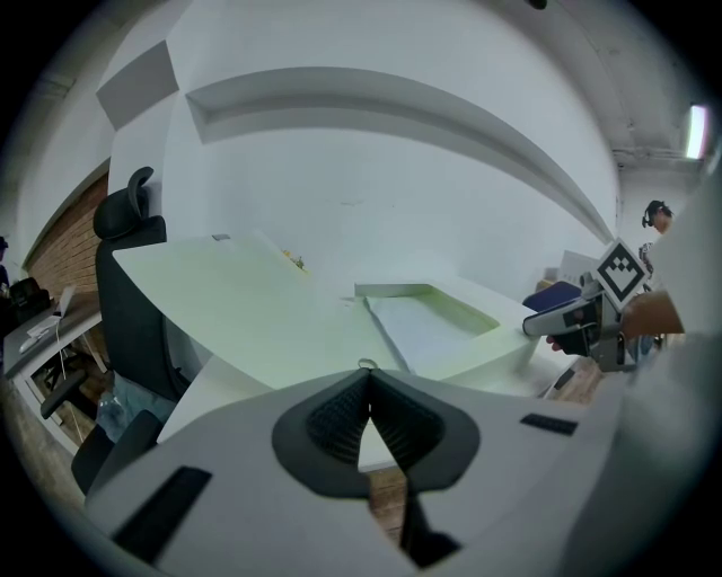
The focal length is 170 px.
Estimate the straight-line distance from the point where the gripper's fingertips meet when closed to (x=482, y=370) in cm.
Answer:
14.4

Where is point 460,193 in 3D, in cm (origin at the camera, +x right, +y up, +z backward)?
(43.4, 42.3, -64.1)

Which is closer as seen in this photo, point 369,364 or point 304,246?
point 369,364

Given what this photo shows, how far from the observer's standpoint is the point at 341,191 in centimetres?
56.5

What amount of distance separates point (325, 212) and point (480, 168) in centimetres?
75.0

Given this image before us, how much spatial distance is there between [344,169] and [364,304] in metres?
0.491

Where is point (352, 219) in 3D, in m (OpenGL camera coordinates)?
(-0.041, 0.257, -0.607)

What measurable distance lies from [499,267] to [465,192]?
481 millimetres

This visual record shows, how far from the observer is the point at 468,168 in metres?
0.607

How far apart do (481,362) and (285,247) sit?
25.53 inches

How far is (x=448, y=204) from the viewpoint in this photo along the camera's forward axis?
65.0 cm

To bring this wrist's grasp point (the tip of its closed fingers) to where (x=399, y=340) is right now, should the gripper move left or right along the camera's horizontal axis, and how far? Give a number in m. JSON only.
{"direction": "right", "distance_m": 0.053}

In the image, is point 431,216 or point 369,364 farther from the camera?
point 431,216

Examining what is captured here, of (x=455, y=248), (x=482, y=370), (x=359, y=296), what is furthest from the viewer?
(x=455, y=248)

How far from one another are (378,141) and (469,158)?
438 mm

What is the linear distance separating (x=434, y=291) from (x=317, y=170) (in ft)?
1.834

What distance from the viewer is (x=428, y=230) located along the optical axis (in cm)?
67.4

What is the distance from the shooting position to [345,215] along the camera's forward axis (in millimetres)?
599

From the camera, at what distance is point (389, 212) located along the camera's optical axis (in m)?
0.622

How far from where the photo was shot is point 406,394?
0.231 ft

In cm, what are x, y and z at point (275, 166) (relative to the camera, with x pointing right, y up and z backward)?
(-31.1, 43.4, -48.9)

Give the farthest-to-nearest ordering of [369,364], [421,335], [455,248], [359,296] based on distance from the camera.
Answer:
[455,248], [359,296], [421,335], [369,364]

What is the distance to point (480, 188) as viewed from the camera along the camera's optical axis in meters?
0.648

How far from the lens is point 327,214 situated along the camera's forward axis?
585mm

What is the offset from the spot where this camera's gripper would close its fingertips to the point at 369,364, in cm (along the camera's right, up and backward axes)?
(0.1, -5.8, -12.4)

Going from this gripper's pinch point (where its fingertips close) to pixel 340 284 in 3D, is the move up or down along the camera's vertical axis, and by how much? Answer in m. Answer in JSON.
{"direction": "up", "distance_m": 0.067}
